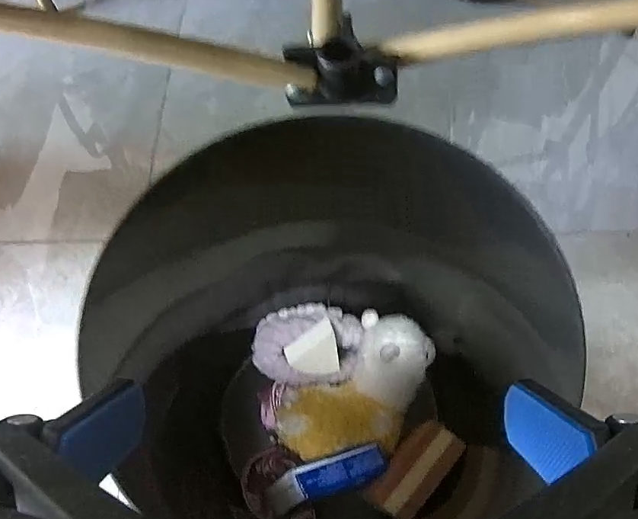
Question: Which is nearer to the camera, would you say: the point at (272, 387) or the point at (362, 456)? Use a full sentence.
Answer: Weighing the point at (272, 387) against the point at (362, 456) for camera distance, the nearer is the point at (362, 456).

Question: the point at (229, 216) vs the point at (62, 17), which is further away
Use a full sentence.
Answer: Checking the point at (229, 216) against the point at (62, 17), the farther from the camera turns out to be the point at (229, 216).

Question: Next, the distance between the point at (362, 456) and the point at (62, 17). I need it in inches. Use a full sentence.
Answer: The distance of the point at (362, 456) from the point at (62, 17) is about 13.0 inches.

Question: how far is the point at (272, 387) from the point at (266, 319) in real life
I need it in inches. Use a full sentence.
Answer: The real-world distance between the point at (266, 319) and the point at (272, 387) is approximately 2.2 inches.

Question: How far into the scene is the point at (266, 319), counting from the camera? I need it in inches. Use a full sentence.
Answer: The distance between the lens and the point at (266, 319) is 18.2 inches.

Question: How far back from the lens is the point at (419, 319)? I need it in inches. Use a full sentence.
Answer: Along the camera's viewing axis, the point at (419, 319) is 16.9 inches out.

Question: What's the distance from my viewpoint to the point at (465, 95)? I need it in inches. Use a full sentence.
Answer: The distance between the lens and the point at (465, 95) is 24.7 inches.

